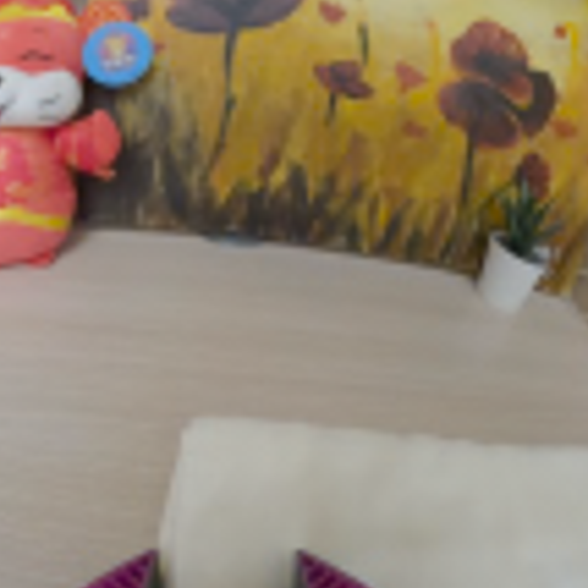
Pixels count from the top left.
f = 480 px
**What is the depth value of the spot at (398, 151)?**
Roughly 38.4 cm from the viewpoint.

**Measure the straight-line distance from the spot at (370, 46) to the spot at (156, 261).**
roughly 24.5 cm

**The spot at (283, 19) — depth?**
The spot at (283, 19) sits about 33.1 cm away.

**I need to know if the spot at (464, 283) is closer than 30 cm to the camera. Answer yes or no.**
No

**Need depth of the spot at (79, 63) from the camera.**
Around 29.2 cm.

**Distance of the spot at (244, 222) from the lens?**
Maybe 39.8 cm.

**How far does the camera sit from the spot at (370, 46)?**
Depth: 34.6 cm.

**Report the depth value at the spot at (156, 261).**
Approximately 36.4 cm.

